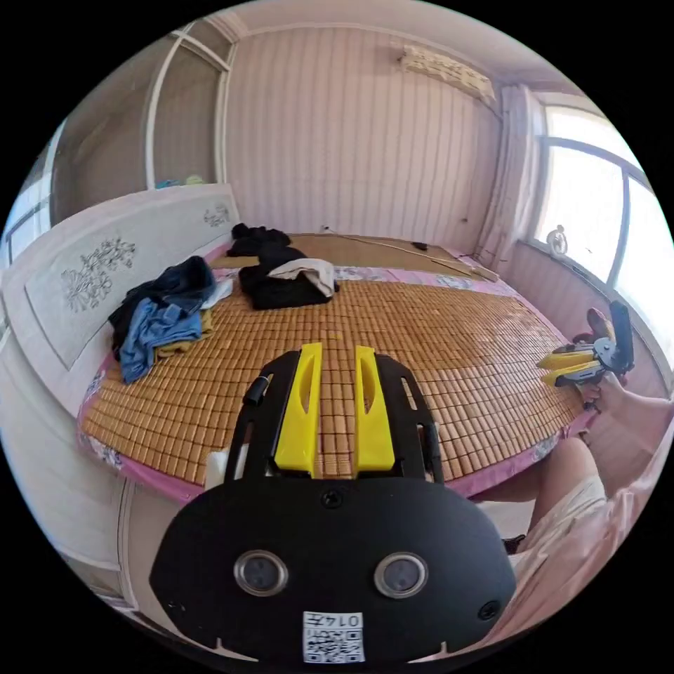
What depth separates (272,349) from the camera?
496 millimetres

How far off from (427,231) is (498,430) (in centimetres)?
190.0

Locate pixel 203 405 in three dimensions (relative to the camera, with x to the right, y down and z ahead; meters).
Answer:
(-0.293, 0.130, 0.355)

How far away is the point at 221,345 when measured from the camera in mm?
494

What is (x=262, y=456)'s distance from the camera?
61mm

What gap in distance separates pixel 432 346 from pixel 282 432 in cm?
56.9

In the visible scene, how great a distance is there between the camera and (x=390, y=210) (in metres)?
1.524

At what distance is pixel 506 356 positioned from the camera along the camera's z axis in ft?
1.758

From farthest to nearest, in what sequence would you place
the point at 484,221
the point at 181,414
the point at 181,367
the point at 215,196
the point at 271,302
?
1. the point at 484,221
2. the point at 215,196
3. the point at 271,302
4. the point at 181,367
5. the point at 181,414

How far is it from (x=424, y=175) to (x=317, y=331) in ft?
5.950

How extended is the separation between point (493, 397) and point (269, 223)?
195.7 centimetres

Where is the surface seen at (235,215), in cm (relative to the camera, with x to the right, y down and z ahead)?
(-91.8, -113.3, 137.4)

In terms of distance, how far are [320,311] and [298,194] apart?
56.48 inches

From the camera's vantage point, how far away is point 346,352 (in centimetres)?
50.8

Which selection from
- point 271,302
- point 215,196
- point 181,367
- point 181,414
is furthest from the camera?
point 215,196

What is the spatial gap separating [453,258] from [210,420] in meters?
1.816

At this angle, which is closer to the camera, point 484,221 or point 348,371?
point 348,371

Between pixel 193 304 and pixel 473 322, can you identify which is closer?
pixel 193 304

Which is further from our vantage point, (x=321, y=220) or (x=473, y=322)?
(x=321, y=220)

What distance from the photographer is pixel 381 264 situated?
1.075m

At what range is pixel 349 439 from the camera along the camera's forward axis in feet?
1.100

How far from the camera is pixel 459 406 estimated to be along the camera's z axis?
397mm

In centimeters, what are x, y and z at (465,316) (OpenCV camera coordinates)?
(50.8, -11.2, 70.5)
